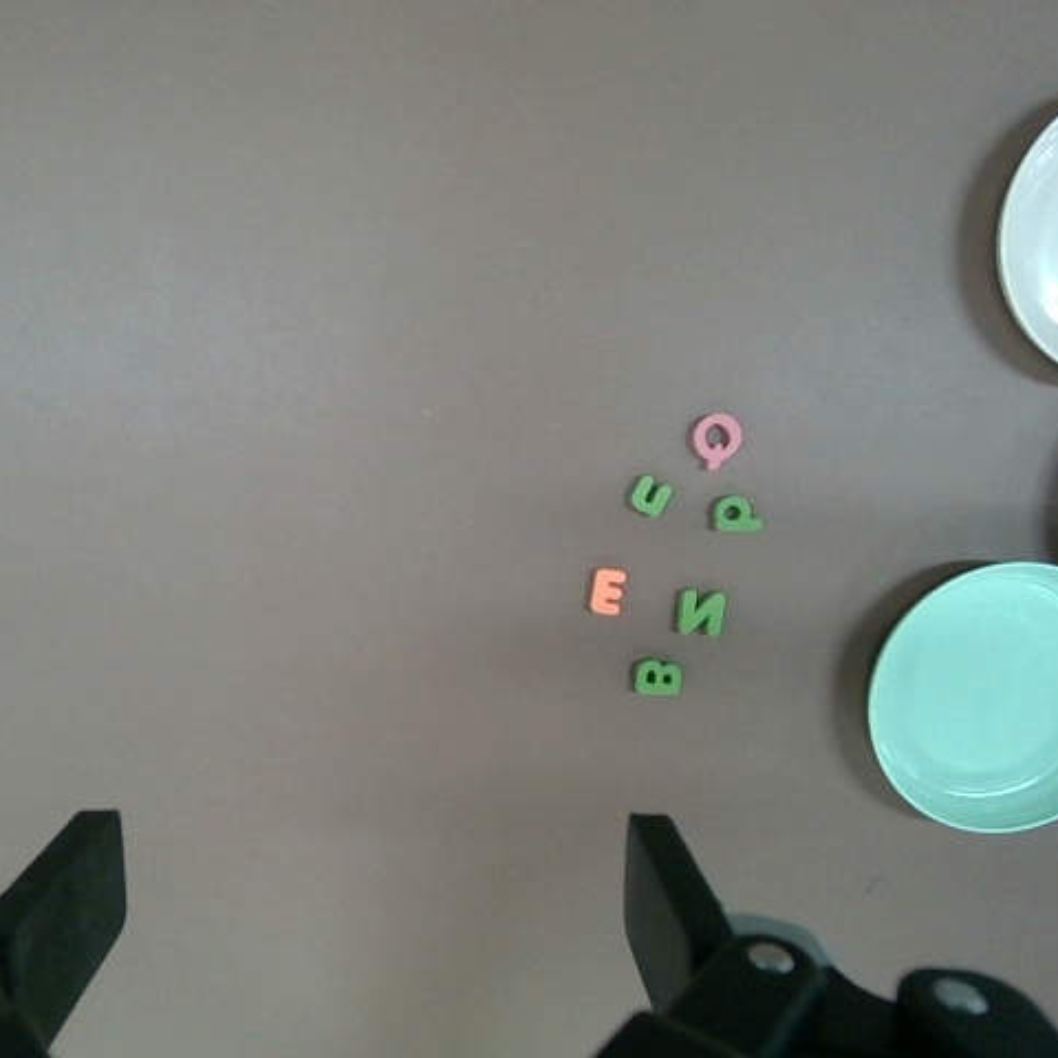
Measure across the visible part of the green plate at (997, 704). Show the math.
Actual span ≈ 19.7 cm
Edge pixels: (997, 565), (997, 832)
Apparent span = 832 - 565 = 267 px
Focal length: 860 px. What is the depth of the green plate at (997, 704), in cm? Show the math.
Depth = focal length · actual span / apparent span = 860 · 19.7 / 267 = 63.5 cm
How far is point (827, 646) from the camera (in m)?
0.619
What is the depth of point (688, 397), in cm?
59.4
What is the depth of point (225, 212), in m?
0.574
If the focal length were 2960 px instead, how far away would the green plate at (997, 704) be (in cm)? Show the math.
Depth = focal length · actual span / apparent span = 2960 · 19.7 / 267 = 218.4 cm
